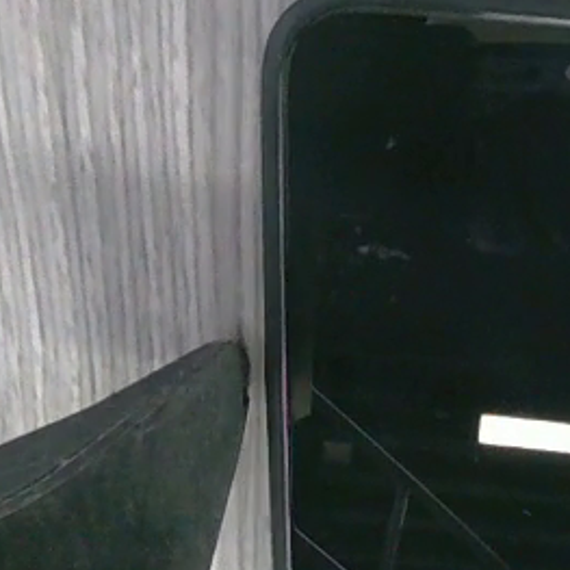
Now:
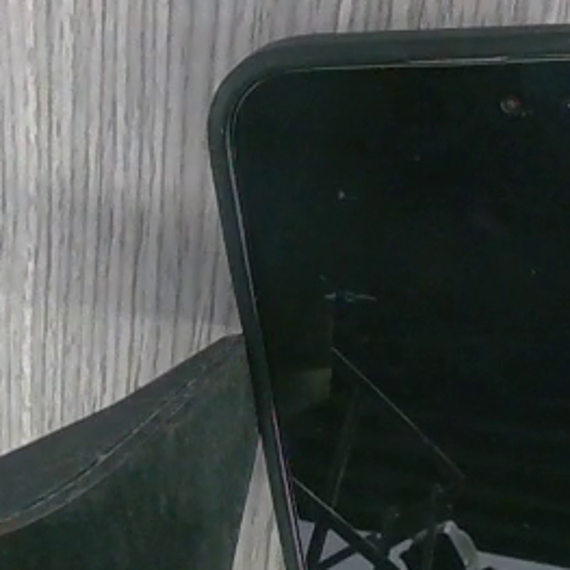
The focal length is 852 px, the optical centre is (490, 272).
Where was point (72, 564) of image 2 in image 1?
on the gripper
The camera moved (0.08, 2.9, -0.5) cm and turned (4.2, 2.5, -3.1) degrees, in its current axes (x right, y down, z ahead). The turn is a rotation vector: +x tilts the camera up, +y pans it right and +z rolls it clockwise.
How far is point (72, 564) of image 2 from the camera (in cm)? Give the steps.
Same point in image 1: it moves with the camera, so can't triangulate
Depth by eye: about 7.8 cm
